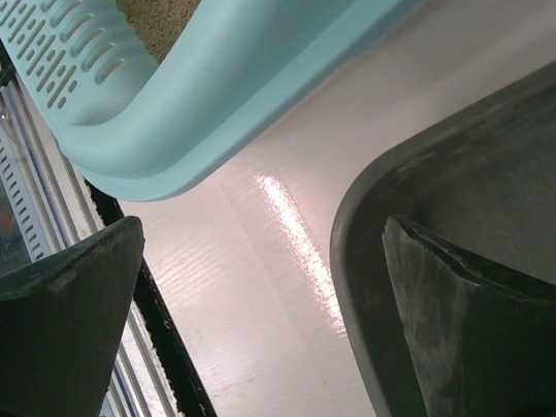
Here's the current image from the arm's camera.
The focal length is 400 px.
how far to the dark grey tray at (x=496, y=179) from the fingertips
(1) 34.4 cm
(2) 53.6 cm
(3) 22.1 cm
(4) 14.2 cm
4
